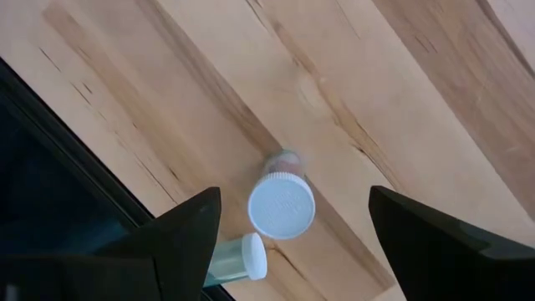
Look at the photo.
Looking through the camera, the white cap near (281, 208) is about 106mm away.
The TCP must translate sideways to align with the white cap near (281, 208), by 8mm to the left.
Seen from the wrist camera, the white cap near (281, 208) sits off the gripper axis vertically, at 3mm down.
